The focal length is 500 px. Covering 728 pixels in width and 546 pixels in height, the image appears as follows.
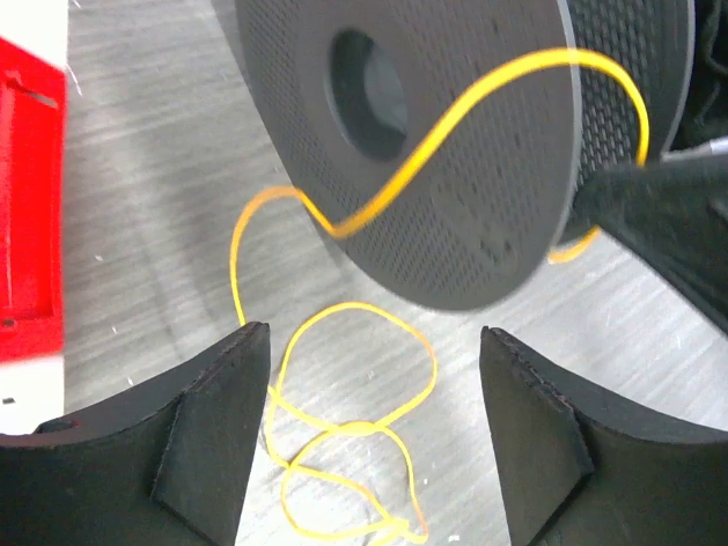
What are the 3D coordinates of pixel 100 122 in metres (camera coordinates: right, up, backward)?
(-0.130, 0.075, -0.251)

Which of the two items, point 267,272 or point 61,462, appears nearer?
point 61,462

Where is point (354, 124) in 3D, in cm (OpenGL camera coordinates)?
(-0.4, 6.6, -22.1)

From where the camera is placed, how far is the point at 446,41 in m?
0.152

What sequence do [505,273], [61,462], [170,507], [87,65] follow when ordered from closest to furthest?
[61,462] < [170,507] < [505,273] < [87,65]

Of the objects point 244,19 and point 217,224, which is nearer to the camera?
point 244,19

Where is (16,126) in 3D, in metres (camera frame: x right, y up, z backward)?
(-0.135, 0.057, -0.198)

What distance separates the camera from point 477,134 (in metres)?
0.154

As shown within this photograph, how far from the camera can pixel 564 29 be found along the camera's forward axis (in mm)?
123

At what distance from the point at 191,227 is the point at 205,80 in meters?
0.081

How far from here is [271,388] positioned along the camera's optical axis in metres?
0.288

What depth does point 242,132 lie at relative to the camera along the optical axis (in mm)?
284

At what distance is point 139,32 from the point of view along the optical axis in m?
0.260

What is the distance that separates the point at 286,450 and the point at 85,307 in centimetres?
13.3

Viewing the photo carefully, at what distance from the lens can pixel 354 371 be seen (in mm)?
313

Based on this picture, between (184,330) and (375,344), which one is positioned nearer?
(184,330)

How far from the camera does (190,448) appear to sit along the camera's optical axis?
8.8 cm

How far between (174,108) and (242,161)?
44mm

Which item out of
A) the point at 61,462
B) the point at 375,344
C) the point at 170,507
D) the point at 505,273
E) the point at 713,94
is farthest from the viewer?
the point at 713,94

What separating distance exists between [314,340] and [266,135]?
0.404 ft

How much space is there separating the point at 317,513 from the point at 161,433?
253 mm

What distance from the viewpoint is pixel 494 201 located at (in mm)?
160

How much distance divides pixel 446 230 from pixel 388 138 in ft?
0.188
